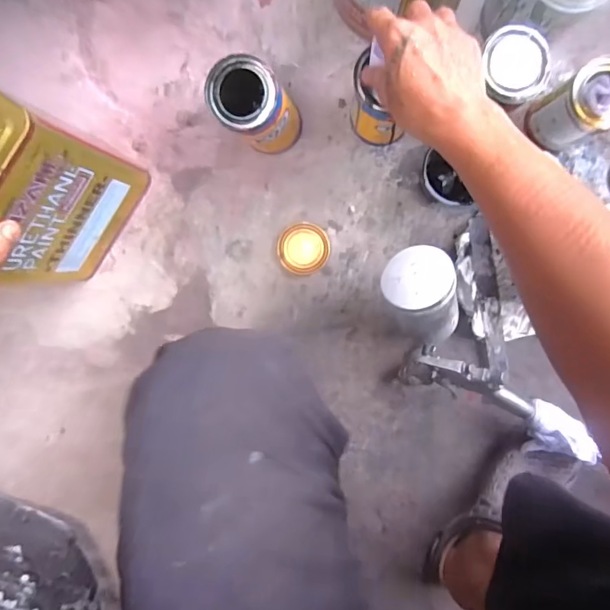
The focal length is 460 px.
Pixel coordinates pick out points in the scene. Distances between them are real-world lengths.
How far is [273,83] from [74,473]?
1.876ft

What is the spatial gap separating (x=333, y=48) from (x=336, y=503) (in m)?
0.515

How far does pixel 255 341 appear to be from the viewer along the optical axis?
0.359 meters

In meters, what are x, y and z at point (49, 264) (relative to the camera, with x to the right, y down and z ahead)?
(-0.261, -0.044, 0.504)

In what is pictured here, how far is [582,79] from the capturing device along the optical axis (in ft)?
1.424

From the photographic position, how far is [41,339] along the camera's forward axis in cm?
62.6

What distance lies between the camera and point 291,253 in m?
0.590

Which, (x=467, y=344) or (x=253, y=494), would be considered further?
(x=467, y=344)

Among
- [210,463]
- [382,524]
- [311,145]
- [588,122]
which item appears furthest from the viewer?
[382,524]

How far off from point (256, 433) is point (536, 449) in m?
0.407

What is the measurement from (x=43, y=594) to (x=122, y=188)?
530 mm

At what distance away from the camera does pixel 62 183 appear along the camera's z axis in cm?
43.7

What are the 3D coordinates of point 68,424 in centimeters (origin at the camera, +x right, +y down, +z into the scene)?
(-31.2, 15.8, 66.2)

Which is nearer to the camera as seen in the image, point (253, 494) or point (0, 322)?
point (253, 494)

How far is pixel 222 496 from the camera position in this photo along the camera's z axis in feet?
1.094

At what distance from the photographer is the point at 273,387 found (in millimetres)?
351

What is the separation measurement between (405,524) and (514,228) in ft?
1.653

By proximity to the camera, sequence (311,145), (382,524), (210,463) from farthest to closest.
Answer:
(382,524) > (311,145) > (210,463)

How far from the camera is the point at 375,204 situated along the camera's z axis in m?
0.585

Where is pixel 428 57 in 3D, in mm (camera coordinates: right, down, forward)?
(96, -191, 340)

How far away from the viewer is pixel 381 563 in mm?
657

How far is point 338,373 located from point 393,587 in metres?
0.320

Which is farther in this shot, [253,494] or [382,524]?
[382,524]
